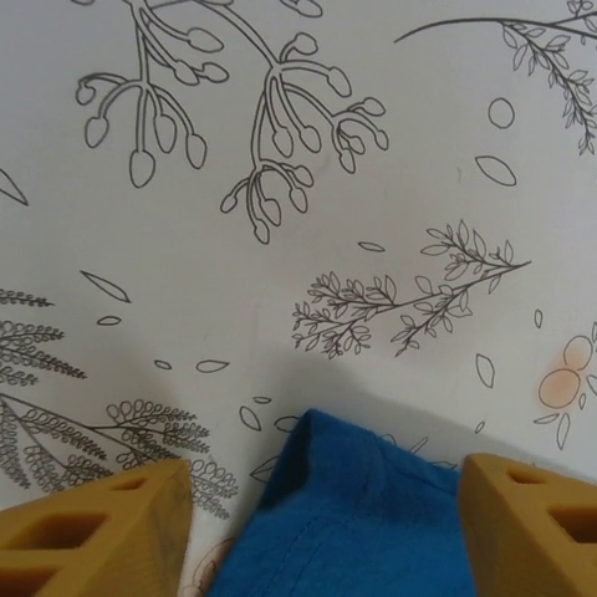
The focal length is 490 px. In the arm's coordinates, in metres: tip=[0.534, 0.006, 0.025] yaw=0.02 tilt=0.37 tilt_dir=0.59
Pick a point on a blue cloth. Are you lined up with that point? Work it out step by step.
Blue cloth: at (355, 519)
Spot straight below the gripper: (310, 455)
Offset right in the image ≈ 0.011 m
Offset up in the image ≈ -0.018 m
Image right, in the arm's axes = (cos(yaw), sin(yaw)) = (cos(0.02), sin(0.02)) = (1.000, 0.020)
Image up, in the arm's axes = (-sin(yaw), cos(yaw)) = (-0.020, 1.000)
Move = offset right × image right + offset up × image up = 0.011 × (1.000, 0.020) + (-0.018) × (-0.020, 1.000) = (0.011, -0.018) m
Goal = tip + move = (0.534, 0.006) + (0.011, -0.018) = (0.545, -0.012) m
Length of the move = √(0.011² + (-0.018)²) = 0.021 m
Lined up (within 0.02 m)? 0.021 ≥ 0.02, so no
